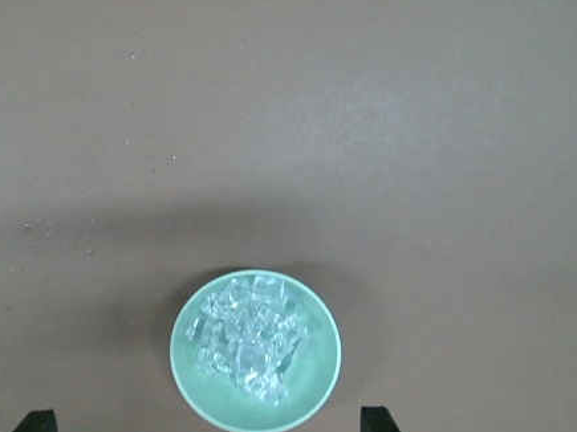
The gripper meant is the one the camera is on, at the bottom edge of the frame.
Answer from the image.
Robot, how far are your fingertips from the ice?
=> 26.7 cm
